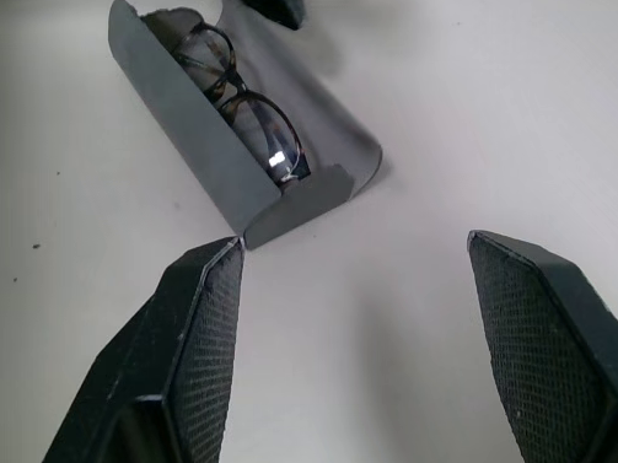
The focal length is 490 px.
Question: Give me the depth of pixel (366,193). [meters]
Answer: Around 0.231 m.

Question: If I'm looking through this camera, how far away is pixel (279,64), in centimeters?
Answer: Around 27.8 cm.

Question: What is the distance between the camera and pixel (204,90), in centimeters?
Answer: Around 23.7 cm.

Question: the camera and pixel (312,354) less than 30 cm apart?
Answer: Yes.

